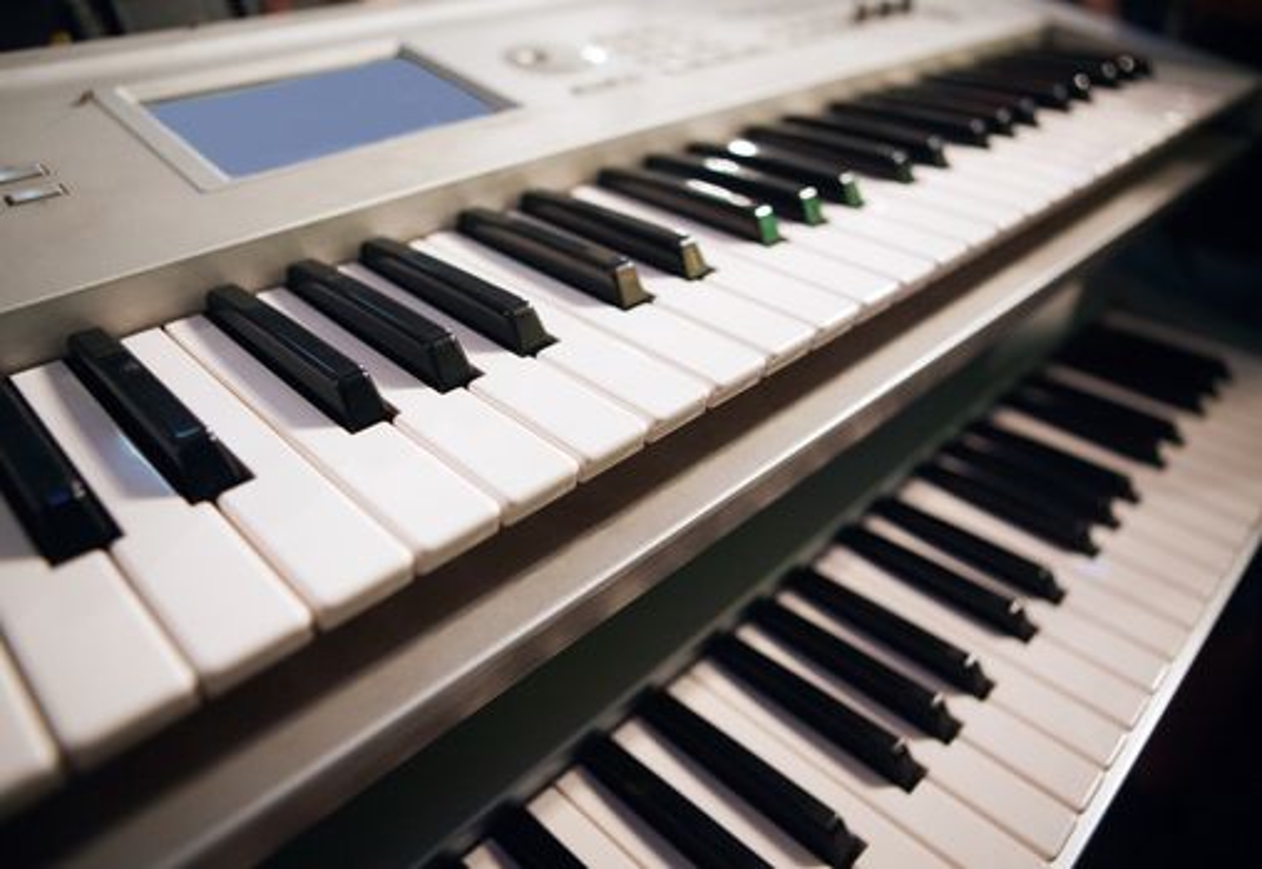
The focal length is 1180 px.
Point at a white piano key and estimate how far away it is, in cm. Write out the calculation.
Location: (619, 321)
Edge pixels: (426, 239), (761, 376)
Span in the image = sqrt((761 - 426)^2 + (376 - 239)^2) = 362 px
True span: about 10.4 cm
Distance from the camera = focal length * true span / span in the image = 1180 * 10.4 / 362 = 33.9 cm
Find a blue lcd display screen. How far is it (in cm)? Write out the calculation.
Location: (316, 115)
Edge pixels: (175, 132), (490, 103)
Span in the image = sqrt((490 - 175)^2 + (132 - 103)^2) = 316 px
True span: about 11.3 cm
Distance from the camera = focal length * true span / span in the image = 1180 * 11.3 / 316 = 42.2 cm
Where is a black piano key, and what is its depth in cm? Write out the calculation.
Location: (821, 711)
Edge pixels: (711, 641), (920, 778)
Span in the image = sqrt((920 - 711)^2 + (778 - 641)^2) = 250 px
True span: about 8.4 cm
Distance from the camera = focal length * true span / span in the image = 1180 * 8.4 / 250 = 39.6 cm
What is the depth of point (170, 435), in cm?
27.9
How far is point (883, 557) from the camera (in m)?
0.47
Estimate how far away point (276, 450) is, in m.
0.29
